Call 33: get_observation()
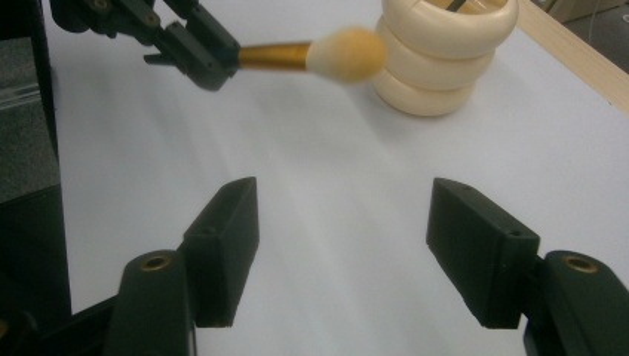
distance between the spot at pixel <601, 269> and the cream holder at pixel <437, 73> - 22cm
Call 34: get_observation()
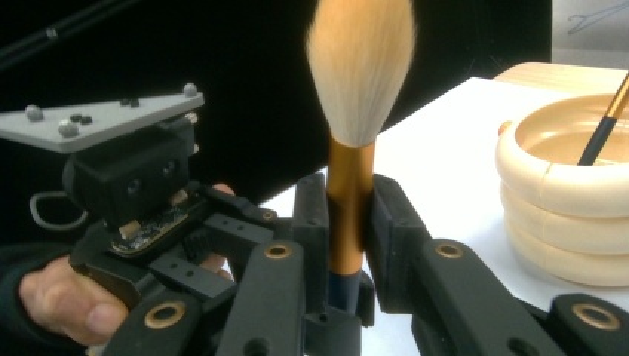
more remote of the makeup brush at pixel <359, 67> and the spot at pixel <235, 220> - the spot at pixel <235, 220>
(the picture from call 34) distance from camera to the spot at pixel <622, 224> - 17cm
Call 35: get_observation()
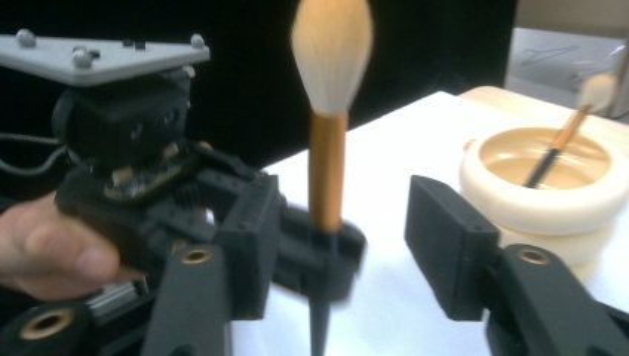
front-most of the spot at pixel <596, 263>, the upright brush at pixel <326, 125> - the upright brush at pixel <326, 125>
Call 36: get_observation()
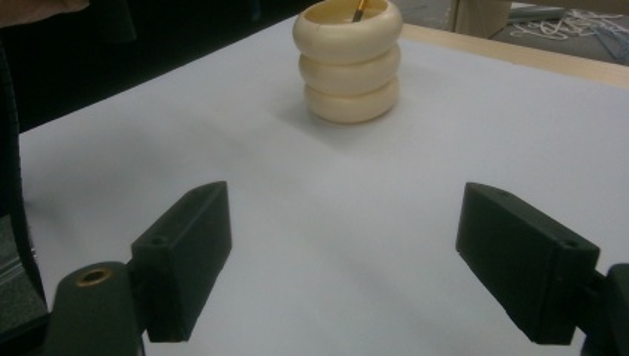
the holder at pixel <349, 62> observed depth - 29cm
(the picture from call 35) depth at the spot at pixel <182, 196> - 16cm
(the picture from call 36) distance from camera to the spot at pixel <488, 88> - 35cm
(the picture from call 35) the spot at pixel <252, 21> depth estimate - 55cm
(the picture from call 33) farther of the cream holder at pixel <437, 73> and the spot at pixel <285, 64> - the cream holder at pixel <437, 73>
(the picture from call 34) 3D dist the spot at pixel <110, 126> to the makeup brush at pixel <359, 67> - 11cm
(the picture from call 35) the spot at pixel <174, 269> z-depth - 6cm
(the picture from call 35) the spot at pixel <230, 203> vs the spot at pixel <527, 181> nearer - the spot at pixel <230, 203>
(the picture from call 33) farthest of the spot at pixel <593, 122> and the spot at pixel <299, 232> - the spot at pixel <593, 122>
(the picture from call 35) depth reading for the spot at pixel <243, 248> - 7cm
